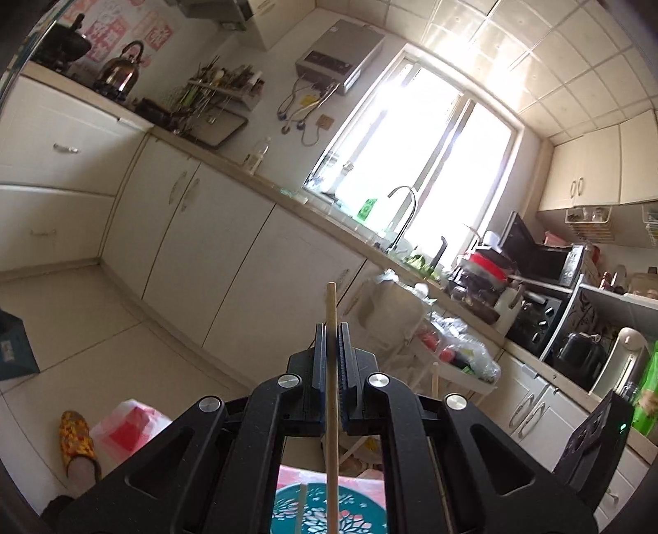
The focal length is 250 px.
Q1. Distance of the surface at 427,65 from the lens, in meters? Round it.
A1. 1.36 meters.

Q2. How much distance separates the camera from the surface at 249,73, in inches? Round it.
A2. 47 inches.

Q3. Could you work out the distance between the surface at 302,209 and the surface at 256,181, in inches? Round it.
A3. 8 inches.

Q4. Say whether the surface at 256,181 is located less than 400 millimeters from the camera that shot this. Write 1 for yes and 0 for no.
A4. 0

